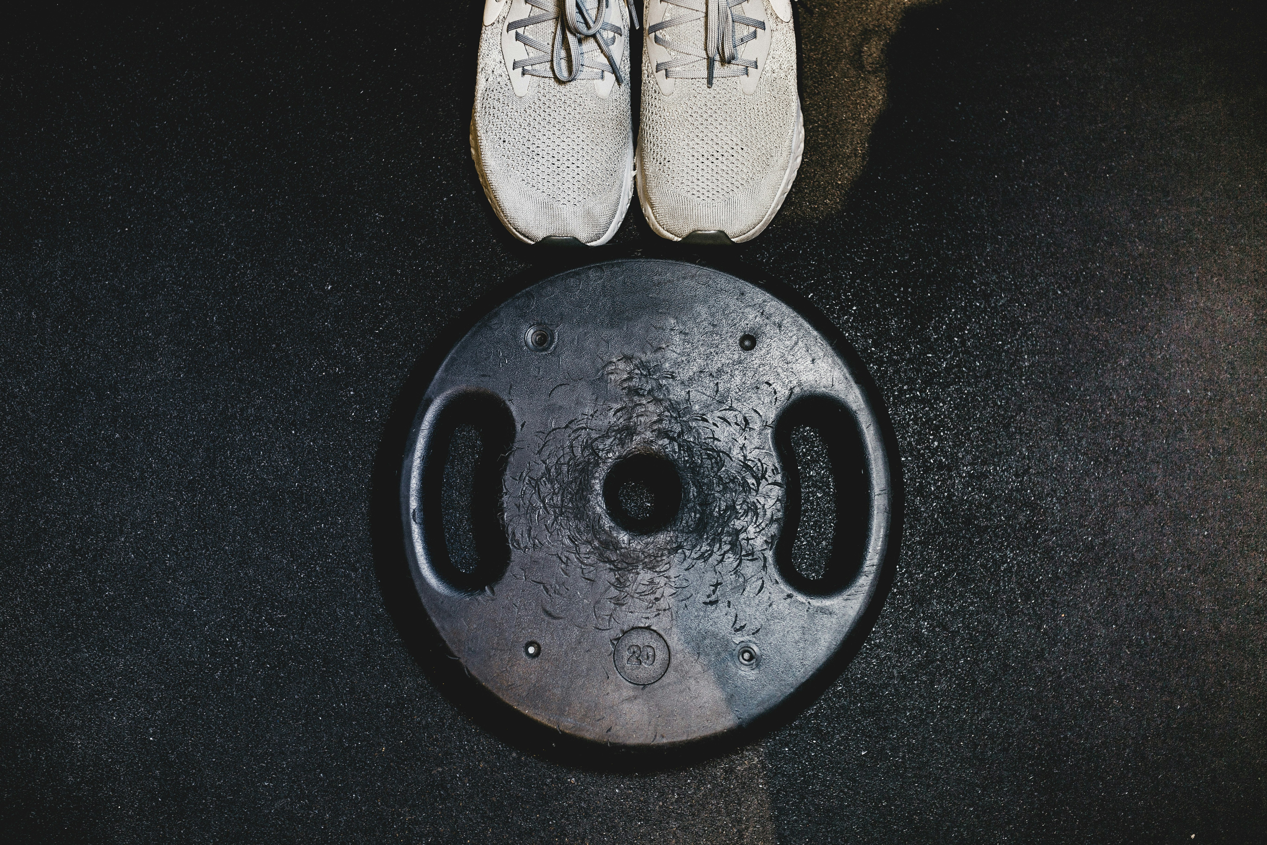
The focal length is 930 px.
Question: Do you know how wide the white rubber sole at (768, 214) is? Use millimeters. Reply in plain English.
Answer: A grasp on the white rubber sole at (768, 214) requires a jaw opening of about 108 mm.

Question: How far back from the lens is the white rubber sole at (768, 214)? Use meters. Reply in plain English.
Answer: From the lens, the white rubber sole at (768, 214) is about 0.599 m away.

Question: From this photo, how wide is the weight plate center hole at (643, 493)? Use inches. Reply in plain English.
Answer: To grasp the weight plate center hole at (643, 493), the gripper must open about 2.0 in.

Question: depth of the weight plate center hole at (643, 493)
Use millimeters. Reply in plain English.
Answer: From the viewpoint of this photo, the weight plate center hole at (643, 493) is 597 mm away.

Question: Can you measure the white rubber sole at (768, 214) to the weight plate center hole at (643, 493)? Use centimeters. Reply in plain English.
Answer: The estimated distance from the weight plate center hole at (643, 493) to the white rubber sole at (768, 214) is 19.7 cm.

